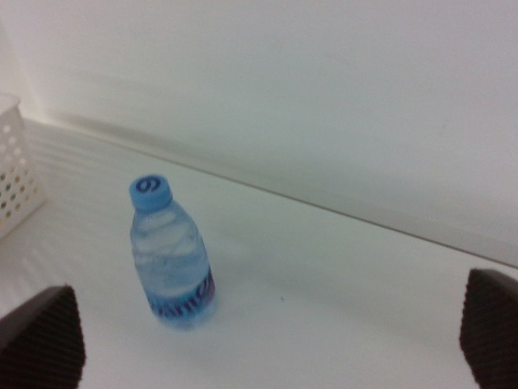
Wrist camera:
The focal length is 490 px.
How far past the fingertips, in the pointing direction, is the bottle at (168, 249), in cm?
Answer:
Along where the gripper points, the separation between its tips and the bottle at (168, 249) is 27.7 centimetres.
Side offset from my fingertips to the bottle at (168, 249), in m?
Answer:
The off-center distance of the bottle at (168, 249) from the gripper centerline is 0.078 metres left.
